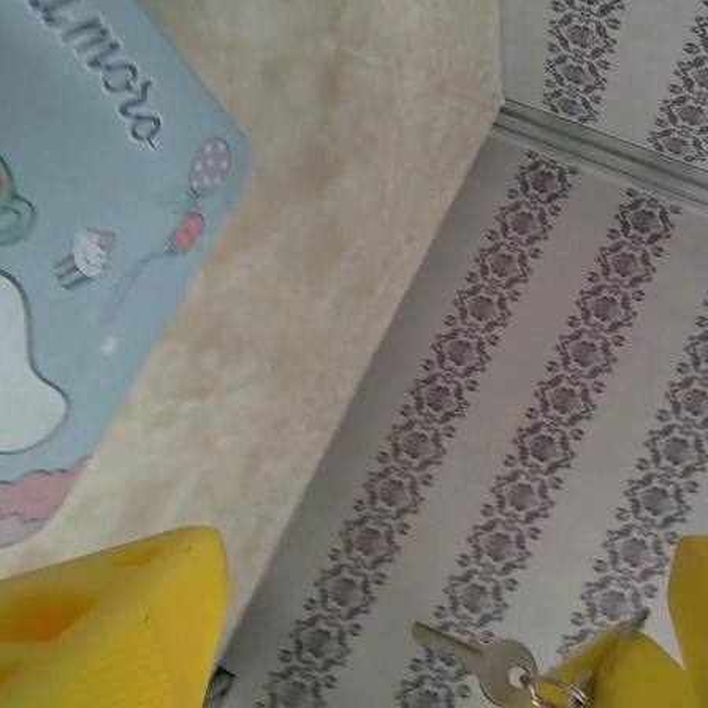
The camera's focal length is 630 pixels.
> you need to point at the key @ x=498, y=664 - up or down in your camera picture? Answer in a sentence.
To face the key @ x=498, y=664 head-on, the arm should shift in its camera frame down.
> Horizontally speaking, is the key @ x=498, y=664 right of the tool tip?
yes
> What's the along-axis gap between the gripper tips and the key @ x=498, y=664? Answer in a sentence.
The axial distance from the jaws to the key @ x=498, y=664 is 3.3cm.
